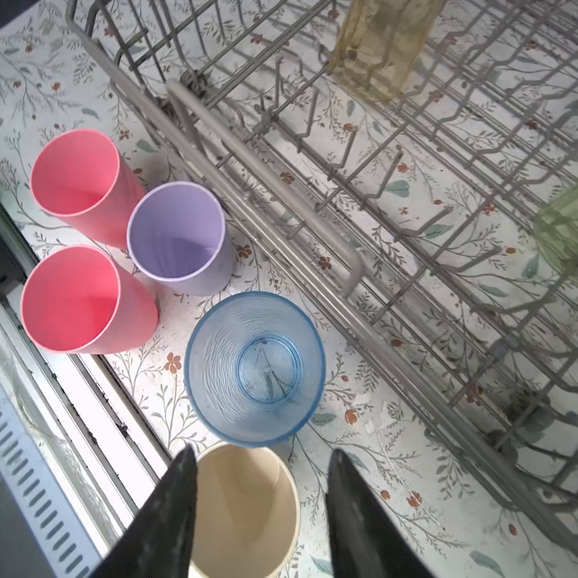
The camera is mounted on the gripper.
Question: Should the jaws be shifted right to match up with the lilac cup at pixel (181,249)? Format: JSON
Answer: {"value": false}

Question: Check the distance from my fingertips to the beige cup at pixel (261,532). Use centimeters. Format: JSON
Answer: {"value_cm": 20.0}

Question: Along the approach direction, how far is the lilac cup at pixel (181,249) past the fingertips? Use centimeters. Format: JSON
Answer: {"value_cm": 25.2}

